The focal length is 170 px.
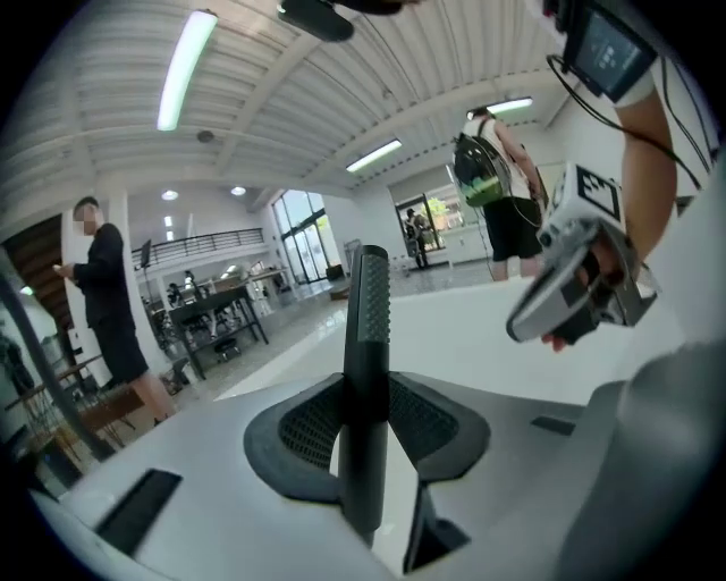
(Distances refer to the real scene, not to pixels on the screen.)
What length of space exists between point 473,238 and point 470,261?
1.753 ft

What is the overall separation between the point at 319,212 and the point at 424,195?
10.261 ft

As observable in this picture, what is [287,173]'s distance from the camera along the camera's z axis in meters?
3.06

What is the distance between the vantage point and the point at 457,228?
322.9 cm

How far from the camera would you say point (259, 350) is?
201.6 cm

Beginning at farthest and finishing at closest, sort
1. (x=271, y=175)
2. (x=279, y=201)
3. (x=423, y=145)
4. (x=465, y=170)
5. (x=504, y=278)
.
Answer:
1. (x=279, y=201)
2. (x=423, y=145)
3. (x=271, y=175)
4. (x=504, y=278)
5. (x=465, y=170)

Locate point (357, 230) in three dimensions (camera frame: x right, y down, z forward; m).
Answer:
(-0.203, -1.887, 5.286)

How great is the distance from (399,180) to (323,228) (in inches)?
104.24

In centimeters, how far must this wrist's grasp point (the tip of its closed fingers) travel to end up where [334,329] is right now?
32.6

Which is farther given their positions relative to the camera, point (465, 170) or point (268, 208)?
point (268, 208)

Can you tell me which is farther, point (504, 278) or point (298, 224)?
point (298, 224)

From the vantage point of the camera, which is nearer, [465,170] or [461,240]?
[465,170]

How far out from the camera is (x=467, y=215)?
389.3cm

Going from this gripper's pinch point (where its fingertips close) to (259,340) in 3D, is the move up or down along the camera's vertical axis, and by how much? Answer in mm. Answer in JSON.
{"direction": "down", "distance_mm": 744}

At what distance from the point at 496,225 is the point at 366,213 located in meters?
4.45

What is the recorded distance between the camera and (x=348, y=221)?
207.24 inches

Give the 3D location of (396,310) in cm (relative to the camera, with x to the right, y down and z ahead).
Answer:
(9.3, 5.9, 48.8)

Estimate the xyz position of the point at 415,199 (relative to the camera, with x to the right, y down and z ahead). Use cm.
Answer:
(145.8, -258.3, 442.4)

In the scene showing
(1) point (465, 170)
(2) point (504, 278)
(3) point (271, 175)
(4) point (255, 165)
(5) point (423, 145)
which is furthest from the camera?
(5) point (423, 145)

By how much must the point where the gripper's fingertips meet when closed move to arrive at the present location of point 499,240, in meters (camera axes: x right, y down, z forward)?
(1.028, -0.438, 0.977)

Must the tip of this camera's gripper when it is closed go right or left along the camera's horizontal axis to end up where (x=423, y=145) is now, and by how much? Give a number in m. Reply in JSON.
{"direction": "right", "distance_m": 1.401}

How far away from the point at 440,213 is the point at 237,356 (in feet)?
17.78

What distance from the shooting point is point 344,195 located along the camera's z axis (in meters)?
4.75

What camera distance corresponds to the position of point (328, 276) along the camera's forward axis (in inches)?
211.05

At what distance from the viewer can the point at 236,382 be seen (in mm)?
1302

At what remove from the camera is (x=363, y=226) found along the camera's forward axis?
5167mm

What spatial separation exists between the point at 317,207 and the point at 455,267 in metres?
4.21
